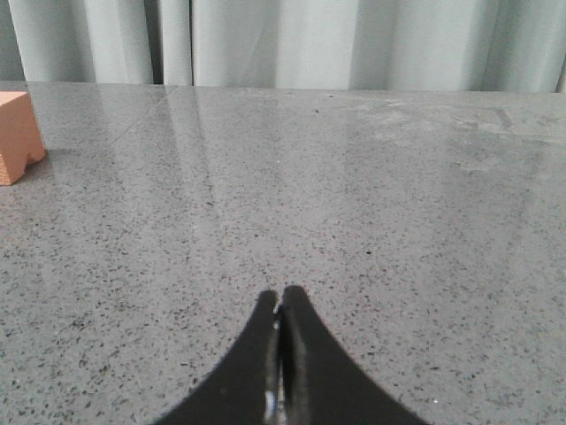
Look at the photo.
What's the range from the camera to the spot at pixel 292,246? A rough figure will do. Estimated at 11 in.
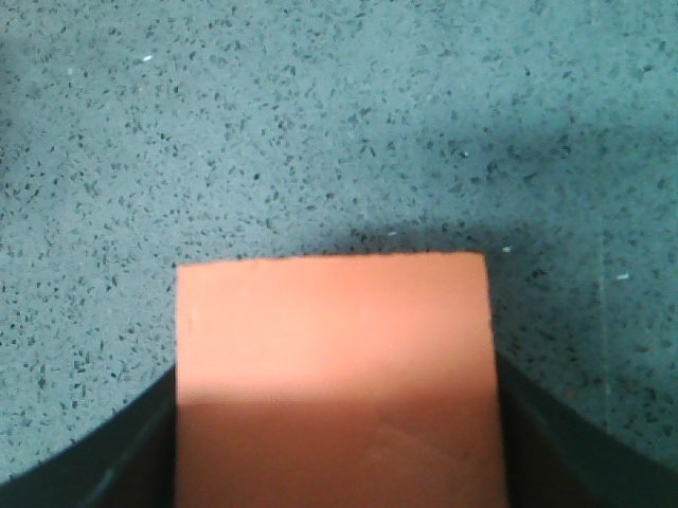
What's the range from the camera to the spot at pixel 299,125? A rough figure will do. Estimated at 7 in.
